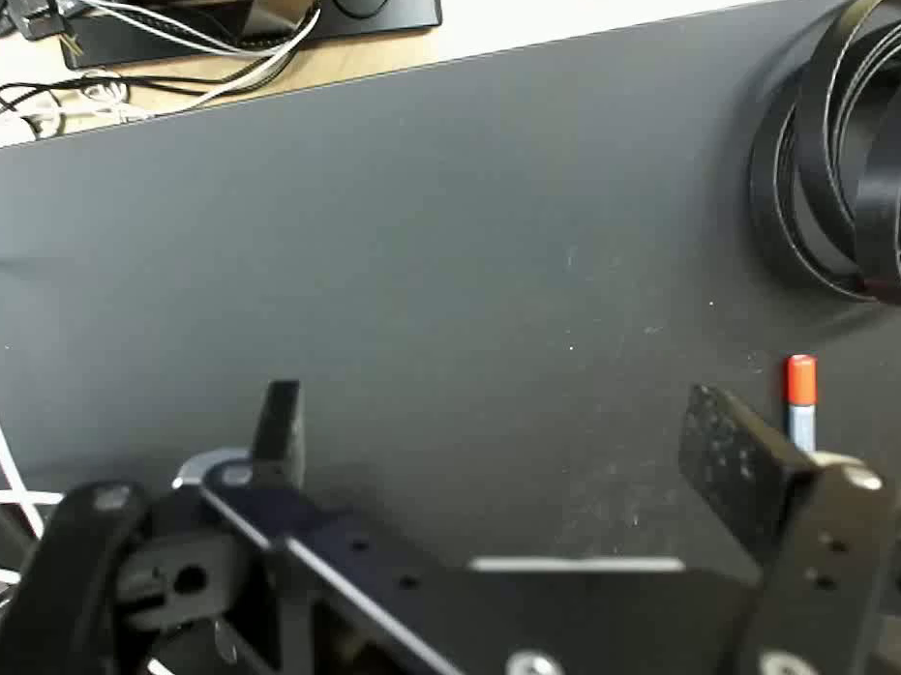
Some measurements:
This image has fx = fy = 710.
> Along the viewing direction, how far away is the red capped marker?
56.4 cm.
